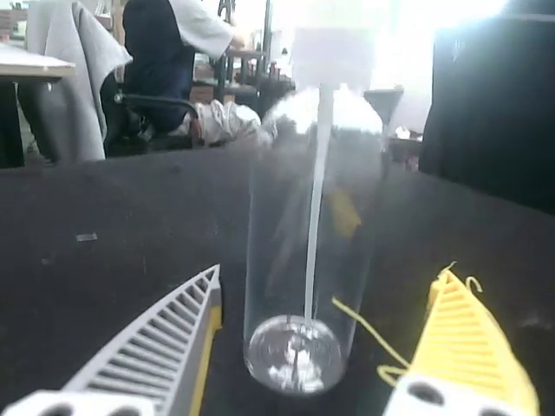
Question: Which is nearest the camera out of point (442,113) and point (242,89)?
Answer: point (442,113)

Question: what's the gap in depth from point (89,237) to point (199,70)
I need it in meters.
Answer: 1.953

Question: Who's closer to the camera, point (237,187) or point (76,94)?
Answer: point (237,187)

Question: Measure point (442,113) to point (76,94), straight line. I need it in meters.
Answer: 1.397

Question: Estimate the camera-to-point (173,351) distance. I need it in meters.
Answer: 0.090

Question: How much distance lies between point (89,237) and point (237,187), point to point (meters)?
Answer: 0.140

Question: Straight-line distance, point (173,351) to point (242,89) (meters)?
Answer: 2.256

